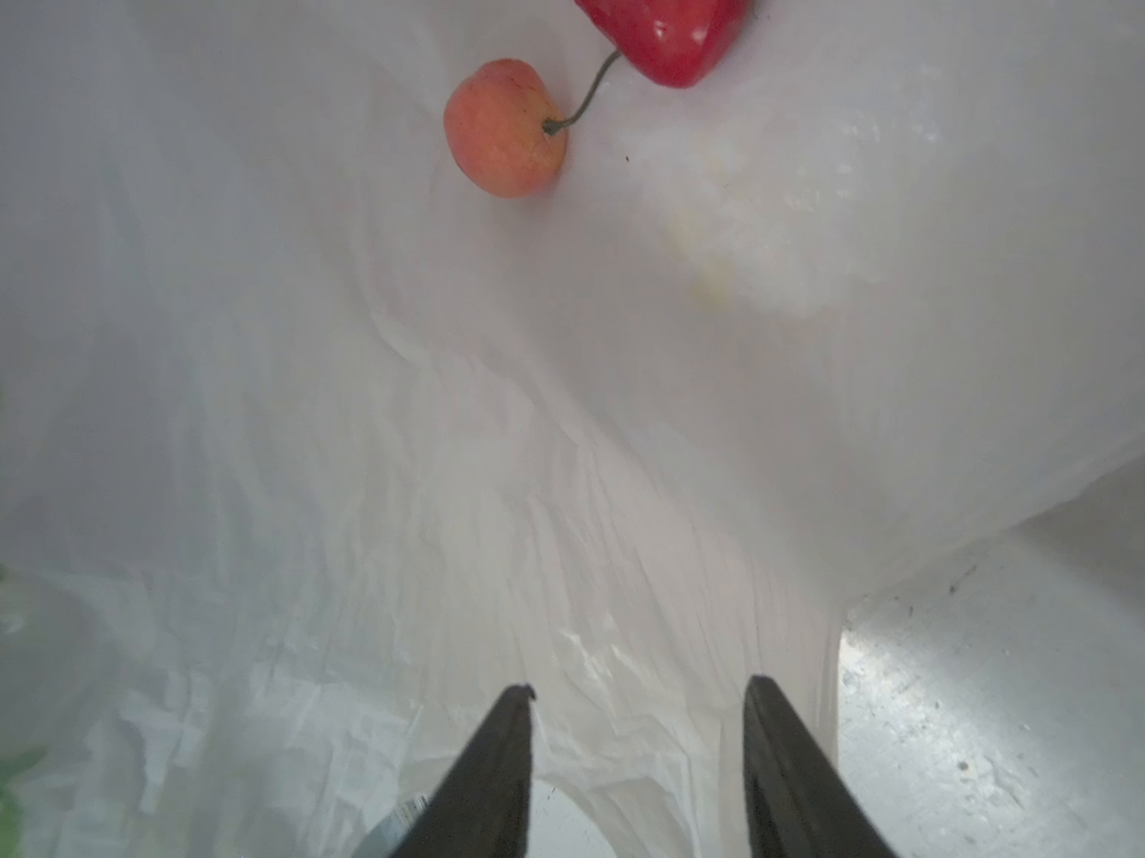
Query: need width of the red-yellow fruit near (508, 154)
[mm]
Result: 40 millimeters.
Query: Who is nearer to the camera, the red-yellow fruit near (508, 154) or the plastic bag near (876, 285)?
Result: The plastic bag.
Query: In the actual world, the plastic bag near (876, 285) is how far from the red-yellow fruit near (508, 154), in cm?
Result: 12.3 centimeters.
